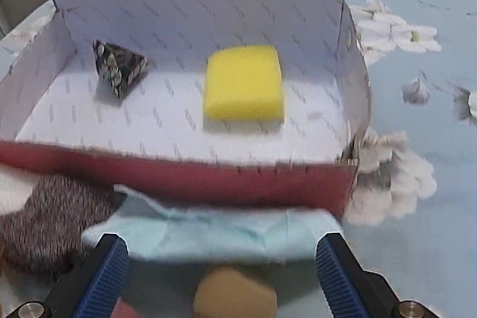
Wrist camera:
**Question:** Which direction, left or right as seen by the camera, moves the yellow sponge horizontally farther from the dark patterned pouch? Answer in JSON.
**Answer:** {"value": "right"}

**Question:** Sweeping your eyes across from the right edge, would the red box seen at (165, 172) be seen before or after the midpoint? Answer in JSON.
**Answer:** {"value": "after"}

